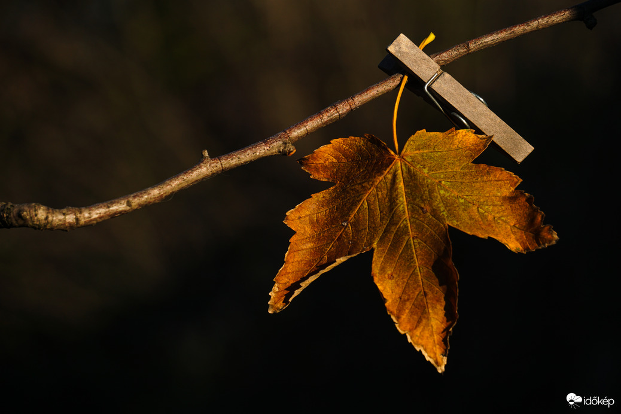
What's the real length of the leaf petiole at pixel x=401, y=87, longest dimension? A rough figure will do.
2 inches.

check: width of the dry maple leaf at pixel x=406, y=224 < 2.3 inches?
No.

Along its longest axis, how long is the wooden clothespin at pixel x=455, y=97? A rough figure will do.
3 inches.

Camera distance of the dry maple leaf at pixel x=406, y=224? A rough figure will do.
7 inches.

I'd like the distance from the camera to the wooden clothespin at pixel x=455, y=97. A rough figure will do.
7 inches.

